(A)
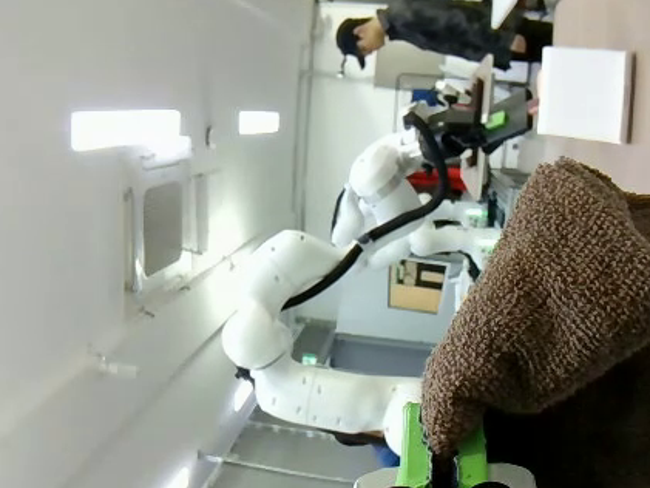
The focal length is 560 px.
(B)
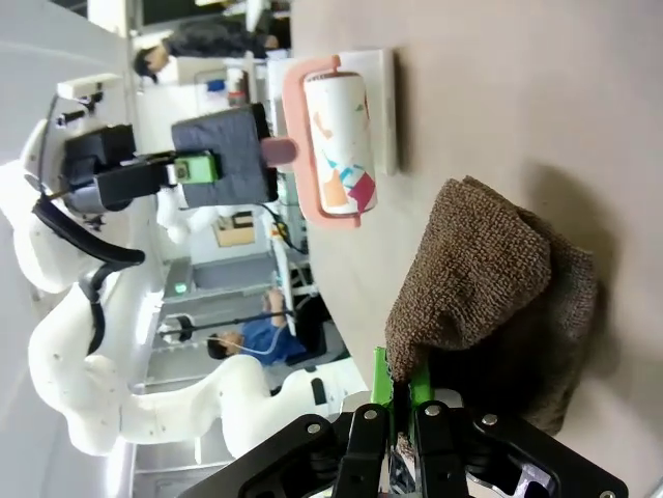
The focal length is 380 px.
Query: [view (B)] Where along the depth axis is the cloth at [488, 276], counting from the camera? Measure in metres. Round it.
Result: 0.1 metres
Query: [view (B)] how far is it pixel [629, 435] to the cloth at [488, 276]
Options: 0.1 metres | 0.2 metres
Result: 0.1 metres
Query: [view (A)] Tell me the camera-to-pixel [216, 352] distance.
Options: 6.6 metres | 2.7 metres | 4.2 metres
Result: 4.2 metres
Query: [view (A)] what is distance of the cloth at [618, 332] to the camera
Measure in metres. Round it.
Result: 0.1 metres
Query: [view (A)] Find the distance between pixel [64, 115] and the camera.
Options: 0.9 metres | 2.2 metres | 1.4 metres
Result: 2.2 metres
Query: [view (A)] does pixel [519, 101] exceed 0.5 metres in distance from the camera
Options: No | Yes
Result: Yes
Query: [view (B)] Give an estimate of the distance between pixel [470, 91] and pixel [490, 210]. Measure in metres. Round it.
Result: 0.1 metres
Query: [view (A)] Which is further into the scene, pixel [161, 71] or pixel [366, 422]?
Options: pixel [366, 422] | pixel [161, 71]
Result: pixel [161, 71]
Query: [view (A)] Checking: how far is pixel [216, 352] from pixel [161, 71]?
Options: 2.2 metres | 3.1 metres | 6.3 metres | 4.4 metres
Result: 2.2 metres
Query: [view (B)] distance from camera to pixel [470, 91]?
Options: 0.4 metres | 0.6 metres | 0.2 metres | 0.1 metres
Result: 0.2 metres
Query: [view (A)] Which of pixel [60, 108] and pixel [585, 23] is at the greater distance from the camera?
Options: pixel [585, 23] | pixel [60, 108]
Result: pixel [60, 108]
